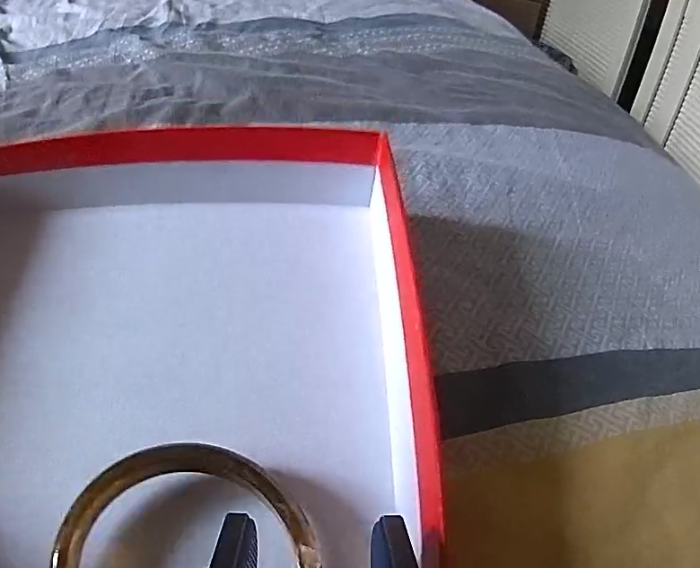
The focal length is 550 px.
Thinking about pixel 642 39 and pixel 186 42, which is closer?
pixel 186 42

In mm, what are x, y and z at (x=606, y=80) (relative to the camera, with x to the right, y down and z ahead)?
(654, -549, 1255)

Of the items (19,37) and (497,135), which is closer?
(497,135)

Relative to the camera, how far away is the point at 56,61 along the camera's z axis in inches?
15.51

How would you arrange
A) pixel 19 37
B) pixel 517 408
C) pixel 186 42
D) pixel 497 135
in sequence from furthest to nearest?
pixel 19 37 > pixel 186 42 > pixel 497 135 > pixel 517 408

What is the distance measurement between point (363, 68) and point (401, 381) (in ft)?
0.988

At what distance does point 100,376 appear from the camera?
0.564 ft

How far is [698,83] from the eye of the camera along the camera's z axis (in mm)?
965

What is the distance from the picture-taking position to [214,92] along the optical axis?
0.325 m

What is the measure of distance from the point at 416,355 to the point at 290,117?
20.4 cm

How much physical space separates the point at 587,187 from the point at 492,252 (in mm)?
106

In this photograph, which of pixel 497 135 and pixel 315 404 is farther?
pixel 497 135

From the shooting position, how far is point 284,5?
0.540 metres

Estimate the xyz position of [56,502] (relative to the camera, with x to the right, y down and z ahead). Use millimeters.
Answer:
(-88, 62, 139)

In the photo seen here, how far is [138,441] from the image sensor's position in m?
0.157

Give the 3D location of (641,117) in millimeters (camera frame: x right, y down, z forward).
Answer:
(702, -432, 1177)

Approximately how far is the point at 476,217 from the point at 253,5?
0.420 m

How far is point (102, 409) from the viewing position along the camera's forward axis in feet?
0.535

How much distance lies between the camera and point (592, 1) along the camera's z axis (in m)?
1.239

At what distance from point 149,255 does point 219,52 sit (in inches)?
10.13

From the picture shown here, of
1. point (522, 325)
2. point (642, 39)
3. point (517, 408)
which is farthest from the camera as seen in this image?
point (642, 39)

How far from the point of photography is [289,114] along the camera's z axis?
31.1 cm

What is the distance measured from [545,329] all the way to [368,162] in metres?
0.096
